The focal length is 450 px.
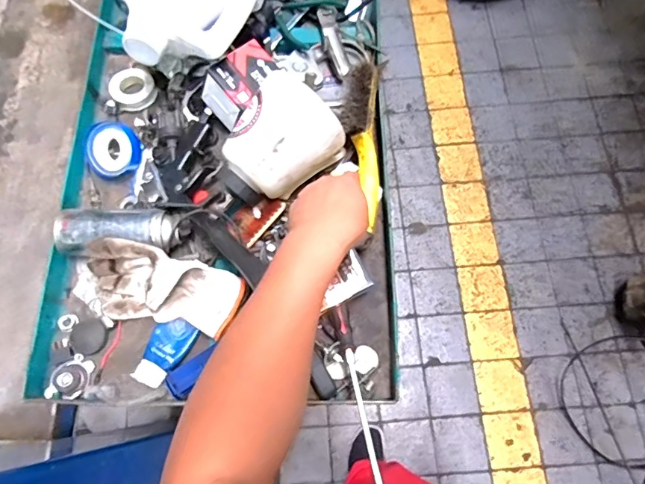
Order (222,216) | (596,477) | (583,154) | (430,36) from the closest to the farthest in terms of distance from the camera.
(222,216) → (596,477) → (583,154) → (430,36)

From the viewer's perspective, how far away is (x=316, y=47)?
67.2 cm

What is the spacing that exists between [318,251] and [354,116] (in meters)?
0.259

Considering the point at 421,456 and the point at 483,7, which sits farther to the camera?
the point at 483,7

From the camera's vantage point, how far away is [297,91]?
20.78 inches

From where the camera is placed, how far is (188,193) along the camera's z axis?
60.1 centimetres

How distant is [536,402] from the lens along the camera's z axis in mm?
1356

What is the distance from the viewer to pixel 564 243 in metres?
1.509

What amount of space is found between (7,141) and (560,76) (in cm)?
199.9

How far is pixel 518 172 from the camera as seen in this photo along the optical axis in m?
1.606

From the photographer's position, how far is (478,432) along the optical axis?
1331 mm

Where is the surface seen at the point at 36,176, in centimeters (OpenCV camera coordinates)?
(-93.3, -21.3, 147.3)

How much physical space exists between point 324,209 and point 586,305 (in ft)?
4.412

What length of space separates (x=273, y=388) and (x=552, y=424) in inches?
51.02

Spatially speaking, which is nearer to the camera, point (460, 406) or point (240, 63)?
point (240, 63)

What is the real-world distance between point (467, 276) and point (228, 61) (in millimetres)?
1129

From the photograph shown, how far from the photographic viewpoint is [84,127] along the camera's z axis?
63.8 centimetres

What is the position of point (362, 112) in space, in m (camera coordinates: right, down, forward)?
(0.052, -0.169, 0.588)

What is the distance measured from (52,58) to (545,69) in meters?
1.840

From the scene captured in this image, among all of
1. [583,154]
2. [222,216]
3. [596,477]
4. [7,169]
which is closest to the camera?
[222,216]

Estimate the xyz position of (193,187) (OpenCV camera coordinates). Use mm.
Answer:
(-172, -73, 602)

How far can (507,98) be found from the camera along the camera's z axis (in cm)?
171.9
